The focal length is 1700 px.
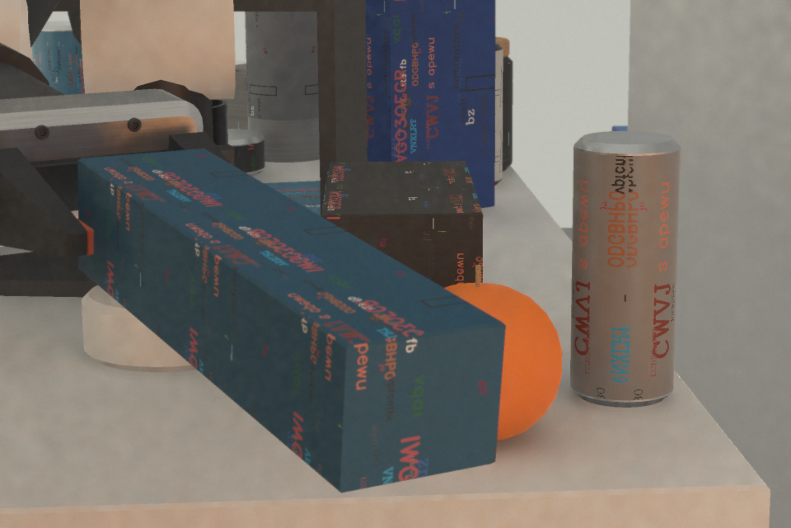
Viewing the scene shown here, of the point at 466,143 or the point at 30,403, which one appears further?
the point at 466,143

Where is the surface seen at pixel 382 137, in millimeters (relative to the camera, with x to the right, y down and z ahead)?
(-10, -98, 1323)

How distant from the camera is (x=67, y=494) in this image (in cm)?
74.4

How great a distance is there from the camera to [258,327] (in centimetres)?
44.0

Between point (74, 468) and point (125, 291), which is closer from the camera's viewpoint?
point (125, 291)

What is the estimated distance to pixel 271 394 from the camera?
43.7cm

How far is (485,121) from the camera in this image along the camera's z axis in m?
1.360

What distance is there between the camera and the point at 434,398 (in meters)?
0.415

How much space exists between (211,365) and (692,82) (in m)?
1.754

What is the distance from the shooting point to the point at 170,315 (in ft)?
1.616

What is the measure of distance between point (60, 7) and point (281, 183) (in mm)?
395

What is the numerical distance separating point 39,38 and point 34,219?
3.851 ft

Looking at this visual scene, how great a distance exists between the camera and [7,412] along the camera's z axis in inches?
33.80

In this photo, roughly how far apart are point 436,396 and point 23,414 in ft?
1.592

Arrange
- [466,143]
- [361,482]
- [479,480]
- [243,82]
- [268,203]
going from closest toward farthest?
[361,482], [268,203], [479,480], [466,143], [243,82]

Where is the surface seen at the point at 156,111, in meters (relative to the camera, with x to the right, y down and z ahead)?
(-0.085, -0.054, 0.604)

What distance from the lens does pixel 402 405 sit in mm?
410

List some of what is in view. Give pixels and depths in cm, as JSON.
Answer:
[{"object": "can", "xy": [624, 267], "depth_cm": 83.9}]
